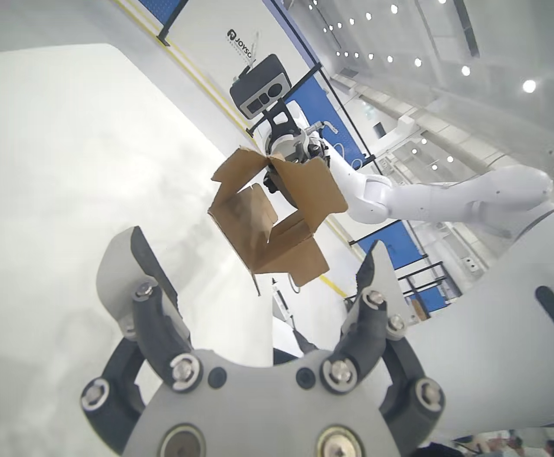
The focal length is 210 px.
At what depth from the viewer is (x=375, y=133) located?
5.309 meters

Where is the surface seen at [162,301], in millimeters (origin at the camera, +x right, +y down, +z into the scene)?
(-40, 27, 80)

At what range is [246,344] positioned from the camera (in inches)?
13.65

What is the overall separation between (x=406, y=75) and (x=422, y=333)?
667.1 cm

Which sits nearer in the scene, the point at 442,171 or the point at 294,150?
the point at 294,150

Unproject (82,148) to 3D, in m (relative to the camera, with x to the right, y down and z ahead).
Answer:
(-0.256, -0.118, 0.277)

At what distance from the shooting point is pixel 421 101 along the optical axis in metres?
4.798

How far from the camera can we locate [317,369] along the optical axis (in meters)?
0.058

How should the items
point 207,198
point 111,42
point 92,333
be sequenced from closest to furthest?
point 92,333, point 207,198, point 111,42

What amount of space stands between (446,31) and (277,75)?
18.759ft

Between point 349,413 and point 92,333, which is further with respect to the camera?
point 92,333

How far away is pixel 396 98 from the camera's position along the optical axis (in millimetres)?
5154

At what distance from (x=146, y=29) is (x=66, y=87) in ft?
9.498

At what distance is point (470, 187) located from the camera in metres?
0.407

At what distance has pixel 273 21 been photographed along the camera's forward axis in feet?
6.863

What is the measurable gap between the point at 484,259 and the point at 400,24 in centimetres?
506.1

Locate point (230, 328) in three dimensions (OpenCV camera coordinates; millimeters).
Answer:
(-56, 156, 335)

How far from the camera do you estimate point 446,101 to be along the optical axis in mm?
4290

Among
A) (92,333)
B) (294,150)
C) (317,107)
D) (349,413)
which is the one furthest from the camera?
(317,107)

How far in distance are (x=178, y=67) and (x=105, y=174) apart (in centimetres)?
274.3

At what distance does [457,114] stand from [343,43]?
3089 mm

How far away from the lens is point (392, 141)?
5064 mm

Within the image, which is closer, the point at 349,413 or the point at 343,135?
the point at 349,413
